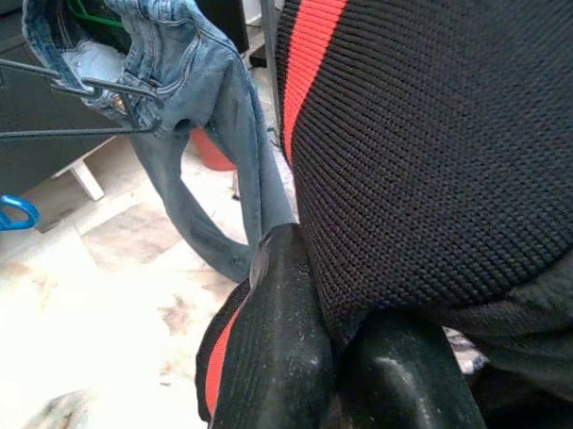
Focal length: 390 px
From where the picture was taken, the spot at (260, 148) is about 54.9 cm away.
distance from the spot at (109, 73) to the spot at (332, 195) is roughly 63.5 cm
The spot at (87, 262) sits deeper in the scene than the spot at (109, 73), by 57.0 cm.
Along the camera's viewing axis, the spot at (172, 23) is 43.5 cm out.
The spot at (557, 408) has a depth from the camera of 8.0 cm.
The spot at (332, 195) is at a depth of 6.1 cm.
